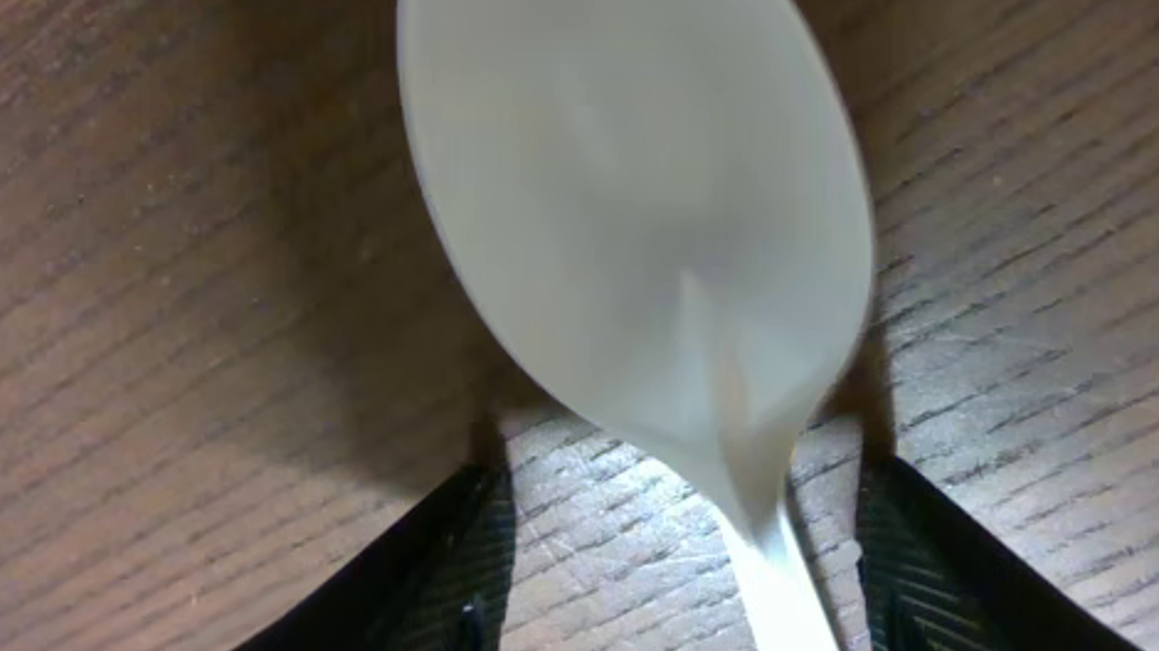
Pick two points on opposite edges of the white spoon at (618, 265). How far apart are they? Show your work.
Actual span ≈ 4.3 cm
Edge pixels: (490, 326), (857, 155)
Span in the image = √((857 − 490)² + (326 − 155)²) = 405 px
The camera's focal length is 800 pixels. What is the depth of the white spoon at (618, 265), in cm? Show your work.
Distance from the camera = focal length × actual span ÷ span in the image = 800 × 4.3 ÷ 405 = 8.5 cm
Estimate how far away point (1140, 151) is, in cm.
7.9
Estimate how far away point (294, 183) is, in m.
0.081
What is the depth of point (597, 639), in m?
0.105
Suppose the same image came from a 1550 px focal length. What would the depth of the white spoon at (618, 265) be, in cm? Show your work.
Distance from the camera = focal length × actual span ÷ span in the image = 1550 × 4.3 ÷ 405 = 16.5 cm
